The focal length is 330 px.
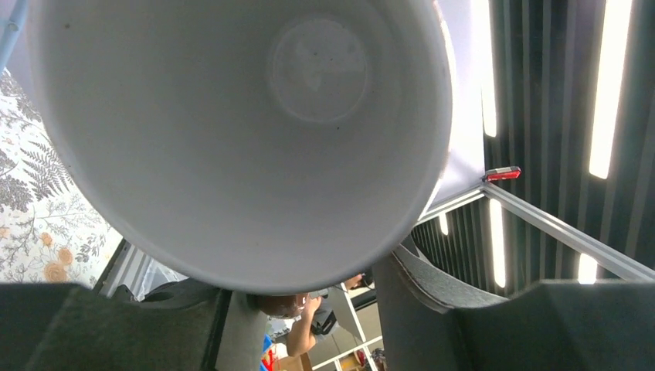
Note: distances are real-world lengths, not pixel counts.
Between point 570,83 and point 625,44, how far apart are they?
0.391 meters

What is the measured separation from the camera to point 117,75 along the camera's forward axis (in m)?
0.077

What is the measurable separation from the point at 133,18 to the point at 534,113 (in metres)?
2.586

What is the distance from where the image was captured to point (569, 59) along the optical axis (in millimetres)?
1861

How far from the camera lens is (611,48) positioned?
1.570 metres

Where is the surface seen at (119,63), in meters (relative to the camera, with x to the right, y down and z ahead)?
(-0.049, -0.029, 0.077)

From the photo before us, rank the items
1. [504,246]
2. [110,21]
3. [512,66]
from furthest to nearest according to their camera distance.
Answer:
[504,246]
[512,66]
[110,21]

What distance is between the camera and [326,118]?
144mm

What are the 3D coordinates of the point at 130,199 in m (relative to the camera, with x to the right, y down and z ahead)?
(-0.047, 0.002, 0.078)

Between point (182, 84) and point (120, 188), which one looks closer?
point (120, 188)

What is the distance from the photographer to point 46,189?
0.535 metres

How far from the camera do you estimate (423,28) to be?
0.173 ft

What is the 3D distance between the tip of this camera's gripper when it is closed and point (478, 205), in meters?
3.071

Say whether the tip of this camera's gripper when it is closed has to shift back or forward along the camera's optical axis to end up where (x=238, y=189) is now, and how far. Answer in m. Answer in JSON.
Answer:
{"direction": "back", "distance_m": 0.048}

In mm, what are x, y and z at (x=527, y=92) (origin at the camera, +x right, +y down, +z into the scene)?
(1312, -640, 2181)

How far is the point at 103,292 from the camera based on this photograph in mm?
566

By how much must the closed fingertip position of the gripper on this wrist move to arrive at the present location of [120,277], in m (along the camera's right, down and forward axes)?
(-0.394, 0.150, 0.477)

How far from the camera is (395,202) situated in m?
0.073

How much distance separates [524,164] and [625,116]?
0.755 metres

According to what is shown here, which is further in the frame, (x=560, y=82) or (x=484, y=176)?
(x=560, y=82)

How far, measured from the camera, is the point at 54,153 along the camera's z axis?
1.931 feet

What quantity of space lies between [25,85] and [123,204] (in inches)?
29.03

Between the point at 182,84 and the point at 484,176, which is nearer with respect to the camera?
the point at 182,84

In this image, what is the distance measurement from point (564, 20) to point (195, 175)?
7.799 feet

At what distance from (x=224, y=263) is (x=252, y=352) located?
0.123 ft

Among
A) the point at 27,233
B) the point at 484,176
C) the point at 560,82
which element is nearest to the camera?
the point at 27,233

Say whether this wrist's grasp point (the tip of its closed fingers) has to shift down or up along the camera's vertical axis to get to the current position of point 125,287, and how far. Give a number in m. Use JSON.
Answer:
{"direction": "down", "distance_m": 0.167}
